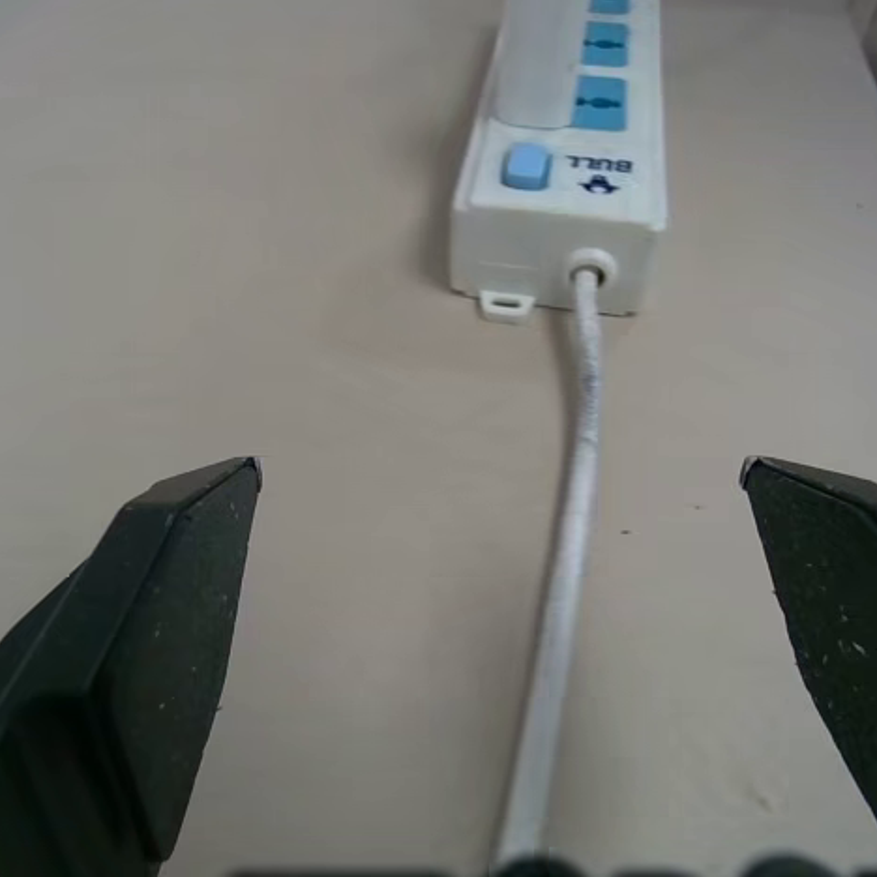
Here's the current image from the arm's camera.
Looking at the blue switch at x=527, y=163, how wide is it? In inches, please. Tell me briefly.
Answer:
The blue switch at x=527, y=163 measures 0.5 in across.
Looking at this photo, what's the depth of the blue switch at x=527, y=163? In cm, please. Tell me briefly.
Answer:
From where the picture was taken, the blue switch at x=527, y=163 is about 19.6 cm away.
